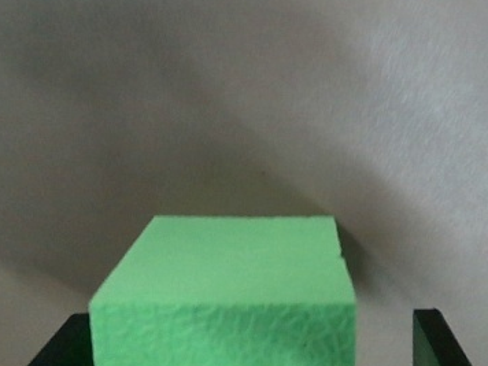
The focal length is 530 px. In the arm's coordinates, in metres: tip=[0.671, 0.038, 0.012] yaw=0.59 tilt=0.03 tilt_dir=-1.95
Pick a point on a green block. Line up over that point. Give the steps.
Green block: at (224, 343)
Where the gripper would land: (259, 317)
Gap right in the picture ≈ -0.003 m
Gap up in the picture ≈ 0.017 m, ignoring height (the point only appears below the landing spot because of the viewpoint)
Picture right, in the arm's axes = (cos(yaw), sin(yaw)) = (cos(0.59), sin(0.59)) = (0.831, 0.556)
Picture up, in the arm's axes = (-sin(yaw), cos(yaw)) = (-0.556, 0.831)
Move = gap right × picture right + gap up × picture up = -0.003 × (0.831, 0.556) + 0.017 × (-0.556, 0.831) = (-0.012, 0.012) m
New position = tip + move = (0.671, 0.038) + (-0.012, 0.012) = (0.659, 0.050) m
Distance to move = √((-0.012)² + 0.012²) = 0.017 m
Lined up before moving (within 0.02 m)? 0.017 < 0.02, so yes
